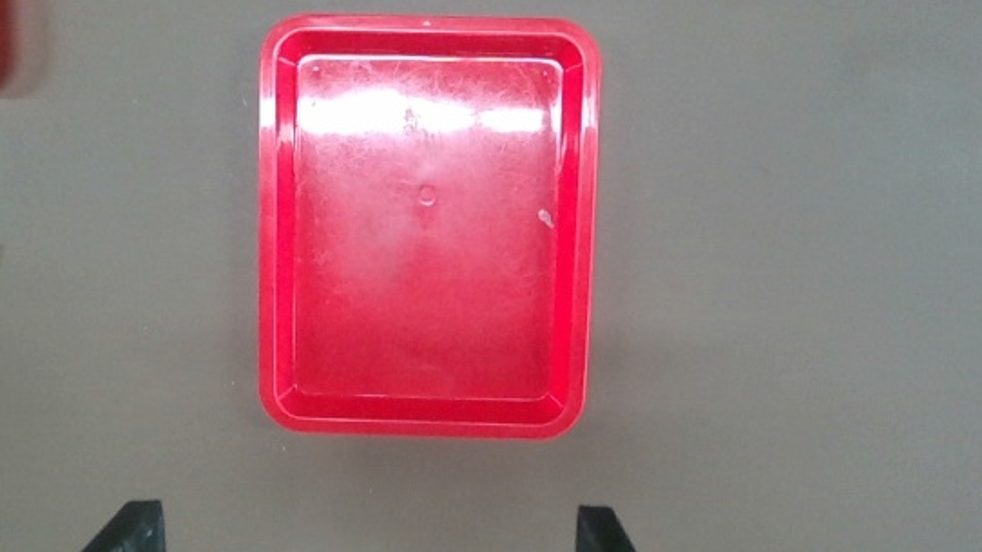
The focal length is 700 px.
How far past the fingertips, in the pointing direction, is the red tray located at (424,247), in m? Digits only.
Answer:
0.425
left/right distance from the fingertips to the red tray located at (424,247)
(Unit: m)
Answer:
right 0.015
